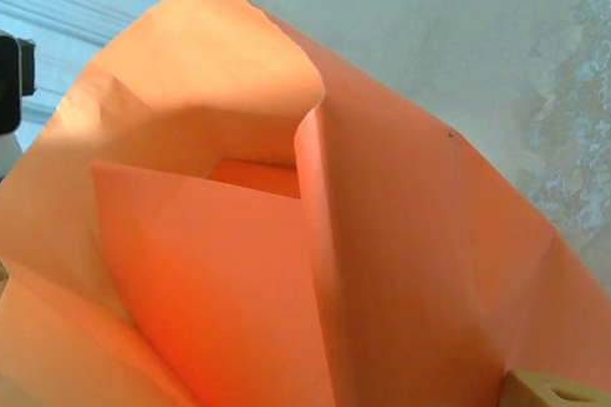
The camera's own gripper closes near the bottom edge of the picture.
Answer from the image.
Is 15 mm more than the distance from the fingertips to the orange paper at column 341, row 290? no
